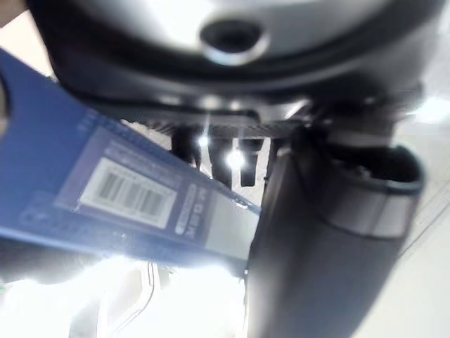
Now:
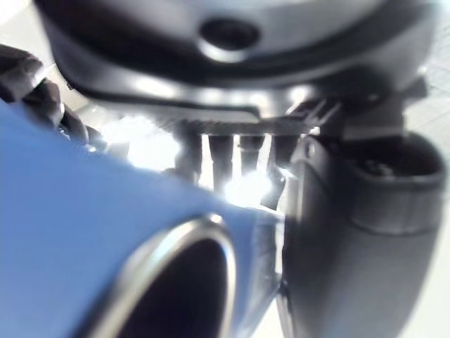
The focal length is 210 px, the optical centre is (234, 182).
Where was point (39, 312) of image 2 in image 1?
out of view
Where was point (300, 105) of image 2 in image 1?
moved
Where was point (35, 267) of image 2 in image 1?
out of view
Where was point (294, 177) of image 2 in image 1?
moved
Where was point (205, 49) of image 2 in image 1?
moved
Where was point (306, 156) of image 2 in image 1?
moved
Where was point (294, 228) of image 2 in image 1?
on the gripper
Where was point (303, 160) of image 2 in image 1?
moved
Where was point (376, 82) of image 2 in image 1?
on the gripper
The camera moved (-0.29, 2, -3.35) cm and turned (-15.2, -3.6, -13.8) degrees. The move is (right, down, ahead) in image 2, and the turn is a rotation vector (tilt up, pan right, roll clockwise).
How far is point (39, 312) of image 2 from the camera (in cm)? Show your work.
In image 1: out of view, so can't triangulate
Estimated depth: about 2.8 cm
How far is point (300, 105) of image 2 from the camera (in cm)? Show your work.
In image 1: it moved, so can't triangulate
Estimated depth: about 4.4 cm
